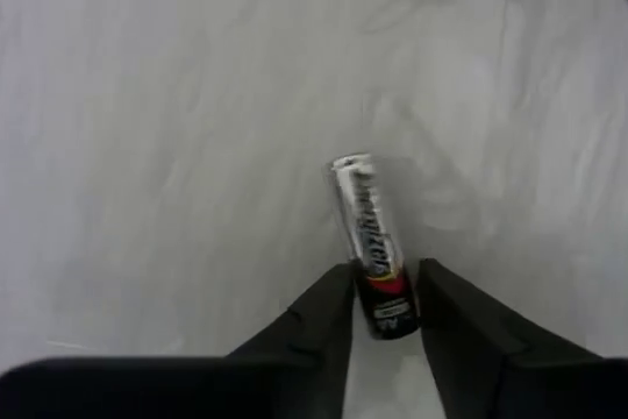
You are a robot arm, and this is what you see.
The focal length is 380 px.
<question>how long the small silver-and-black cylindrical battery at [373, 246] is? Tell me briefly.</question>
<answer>Around 47 millimetres long.</answer>
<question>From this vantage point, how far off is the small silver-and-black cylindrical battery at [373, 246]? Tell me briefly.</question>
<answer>It's roughly 92 millimetres from the lens.</answer>
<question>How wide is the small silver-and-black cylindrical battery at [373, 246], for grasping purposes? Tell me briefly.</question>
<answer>Looks like 12 millimetres.</answer>
